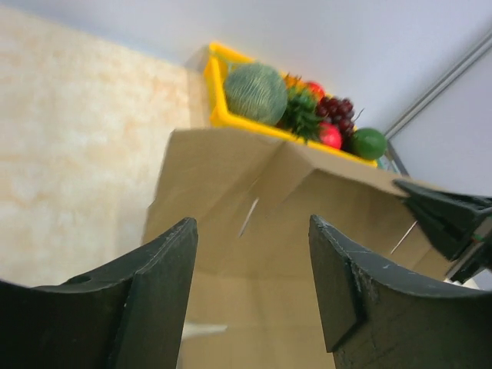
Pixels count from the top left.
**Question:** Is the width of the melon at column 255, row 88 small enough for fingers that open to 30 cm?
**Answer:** Yes.

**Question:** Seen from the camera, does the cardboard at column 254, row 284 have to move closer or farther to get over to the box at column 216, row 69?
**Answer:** Farther.

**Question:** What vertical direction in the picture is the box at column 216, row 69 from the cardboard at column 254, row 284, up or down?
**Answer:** Up.

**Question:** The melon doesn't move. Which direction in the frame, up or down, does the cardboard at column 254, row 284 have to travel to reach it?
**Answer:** Up.

